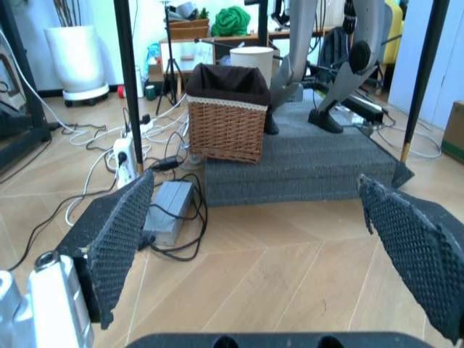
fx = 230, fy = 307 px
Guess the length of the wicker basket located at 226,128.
about 28.3 cm
